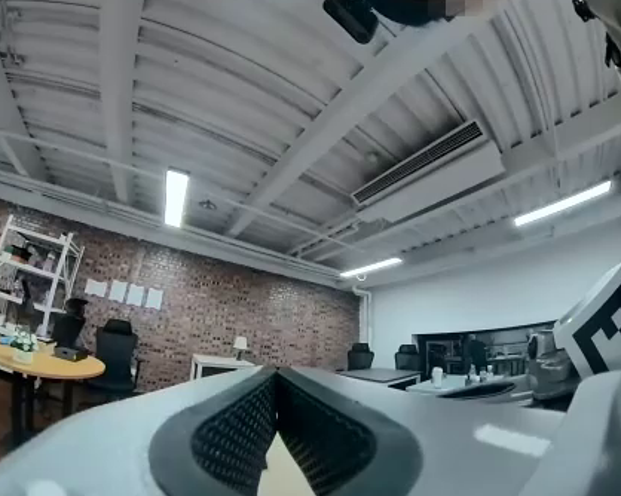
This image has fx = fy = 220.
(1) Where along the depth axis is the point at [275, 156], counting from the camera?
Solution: 88 inches
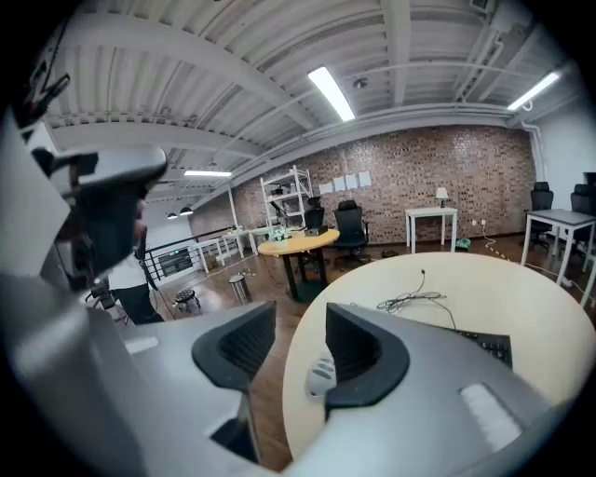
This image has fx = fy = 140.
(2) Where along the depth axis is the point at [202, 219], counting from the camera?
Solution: 222 inches
